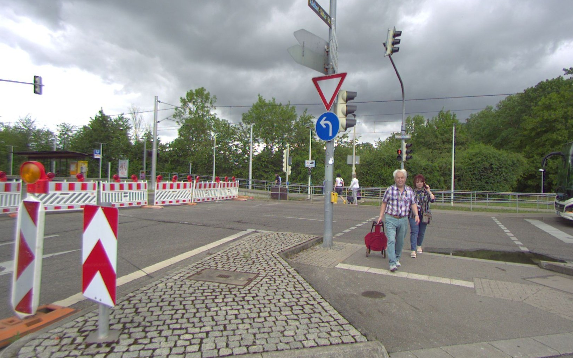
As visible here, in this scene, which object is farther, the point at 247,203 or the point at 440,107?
the point at 440,107

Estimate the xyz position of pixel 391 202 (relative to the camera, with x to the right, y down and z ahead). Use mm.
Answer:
(1740, 369, 5707)

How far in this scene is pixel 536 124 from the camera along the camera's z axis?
4885 cm

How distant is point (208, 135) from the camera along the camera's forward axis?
45.8 metres

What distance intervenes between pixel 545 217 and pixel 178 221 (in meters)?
13.9

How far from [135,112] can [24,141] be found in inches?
1044

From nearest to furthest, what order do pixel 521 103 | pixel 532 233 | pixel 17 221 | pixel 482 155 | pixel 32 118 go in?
pixel 17 221, pixel 532 233, pixel 482 155, pixel 521 103, pixel 32 118

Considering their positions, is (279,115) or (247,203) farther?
(279,115)

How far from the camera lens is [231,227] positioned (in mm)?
9404

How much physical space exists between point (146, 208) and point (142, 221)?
340 centimetres

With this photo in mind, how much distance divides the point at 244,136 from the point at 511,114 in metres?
47.6

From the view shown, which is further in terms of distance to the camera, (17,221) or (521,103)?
(521,103)

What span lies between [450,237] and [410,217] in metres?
4.03

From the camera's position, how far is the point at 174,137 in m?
45.1

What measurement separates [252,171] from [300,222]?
30031 mm

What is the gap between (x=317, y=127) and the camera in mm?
7268

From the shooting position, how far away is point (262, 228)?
918 centimetres

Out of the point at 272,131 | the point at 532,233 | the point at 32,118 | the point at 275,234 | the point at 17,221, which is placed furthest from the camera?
the point at 32,118

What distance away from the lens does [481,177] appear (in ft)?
111

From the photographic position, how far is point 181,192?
73.6 feet

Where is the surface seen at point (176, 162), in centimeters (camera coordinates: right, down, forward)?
(-1449, -208, 4508)

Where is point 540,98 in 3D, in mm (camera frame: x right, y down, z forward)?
(35840, -10880, 48641)

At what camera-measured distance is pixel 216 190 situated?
18.3m
